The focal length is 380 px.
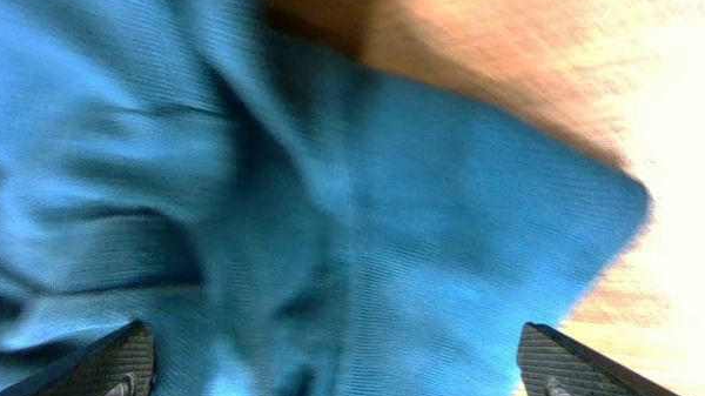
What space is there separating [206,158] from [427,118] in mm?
61

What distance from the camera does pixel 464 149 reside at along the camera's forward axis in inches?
3.87

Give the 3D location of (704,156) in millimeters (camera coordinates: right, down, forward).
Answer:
(75, -9, 82)

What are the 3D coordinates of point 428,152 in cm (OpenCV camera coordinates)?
(2.0, -1.2, 10.1)

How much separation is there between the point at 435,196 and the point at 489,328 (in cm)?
5.2

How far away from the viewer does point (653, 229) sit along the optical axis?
9.4 cm

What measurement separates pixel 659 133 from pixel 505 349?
8.1 centimetres

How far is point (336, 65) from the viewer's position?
0.312 ft

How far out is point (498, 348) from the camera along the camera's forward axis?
12.9 centimetres

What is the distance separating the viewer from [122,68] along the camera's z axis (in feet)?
0.314

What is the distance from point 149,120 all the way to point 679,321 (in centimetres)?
15.6

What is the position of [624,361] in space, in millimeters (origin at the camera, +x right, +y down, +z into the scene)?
(85, 51, 119)

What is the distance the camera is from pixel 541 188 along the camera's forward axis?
9.7cm

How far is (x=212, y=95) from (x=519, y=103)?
75 millimetres

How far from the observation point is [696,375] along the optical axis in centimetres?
11.4

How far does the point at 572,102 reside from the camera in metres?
0.085

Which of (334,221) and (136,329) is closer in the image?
(136,329)

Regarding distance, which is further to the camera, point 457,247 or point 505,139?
point 457,247

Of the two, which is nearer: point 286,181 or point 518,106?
point 518,106

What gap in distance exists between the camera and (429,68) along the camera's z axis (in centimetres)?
9.0

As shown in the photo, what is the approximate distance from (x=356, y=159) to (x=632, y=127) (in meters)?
0.064
